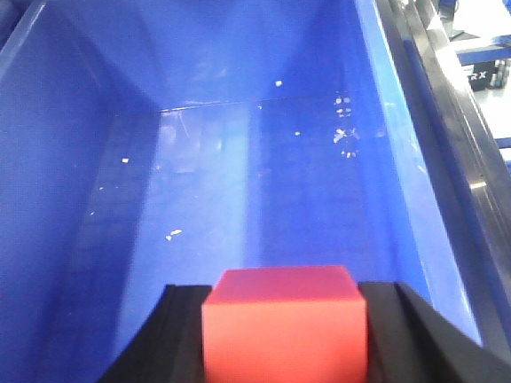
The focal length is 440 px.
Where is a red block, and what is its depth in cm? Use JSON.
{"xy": [285, 329], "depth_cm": 9.0}
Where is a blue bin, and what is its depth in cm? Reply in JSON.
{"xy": [188, 138], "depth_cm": 56.0}
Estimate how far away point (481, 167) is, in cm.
47.4
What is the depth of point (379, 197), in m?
0.376
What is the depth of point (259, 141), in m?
0.547
